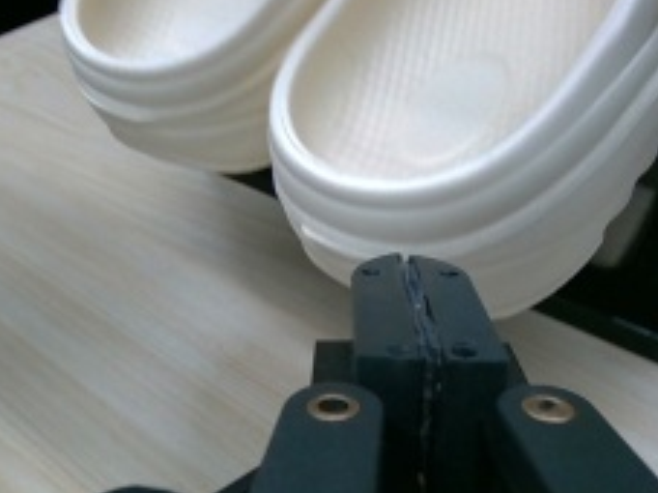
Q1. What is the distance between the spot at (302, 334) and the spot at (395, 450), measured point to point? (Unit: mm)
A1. 193 millimeters.

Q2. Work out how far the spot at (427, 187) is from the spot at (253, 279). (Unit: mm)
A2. 171 millimeters.

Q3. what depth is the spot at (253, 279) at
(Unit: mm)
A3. 297 millimeters.

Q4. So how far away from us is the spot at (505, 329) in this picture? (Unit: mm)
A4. 265 millimeters.

